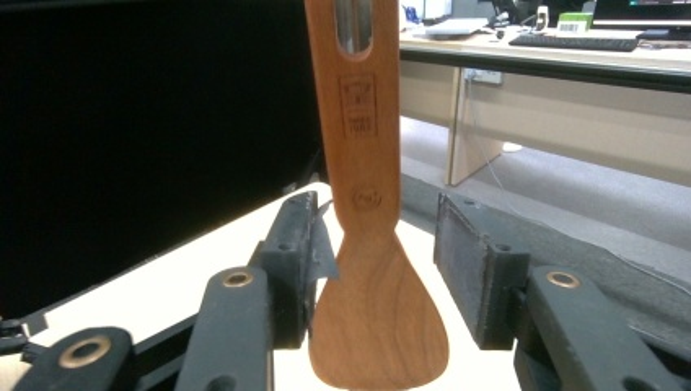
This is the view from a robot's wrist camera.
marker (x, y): not in view
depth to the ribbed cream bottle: can't see any ribbed cream bottle
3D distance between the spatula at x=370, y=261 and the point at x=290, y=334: 3.2 centimetres
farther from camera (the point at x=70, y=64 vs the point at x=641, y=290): the point at x=641, y=290
